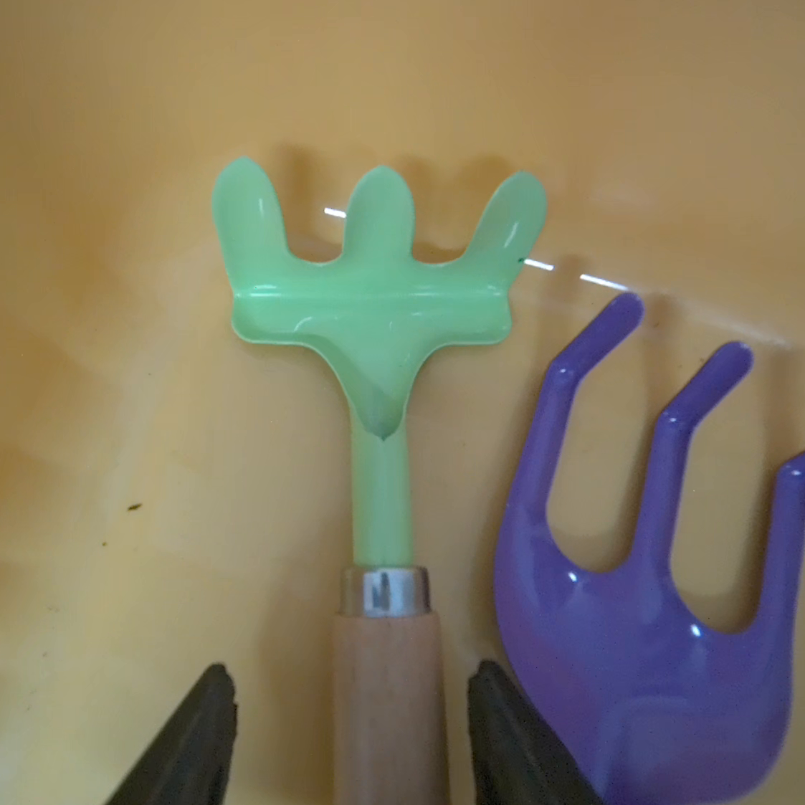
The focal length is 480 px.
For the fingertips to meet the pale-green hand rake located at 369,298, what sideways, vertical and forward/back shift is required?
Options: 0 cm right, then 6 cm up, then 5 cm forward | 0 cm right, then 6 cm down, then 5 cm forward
0 cm right, then 6 cm up, then 5 cm forward
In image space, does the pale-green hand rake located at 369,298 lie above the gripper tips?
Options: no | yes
yes
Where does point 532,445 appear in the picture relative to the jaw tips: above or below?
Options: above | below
above
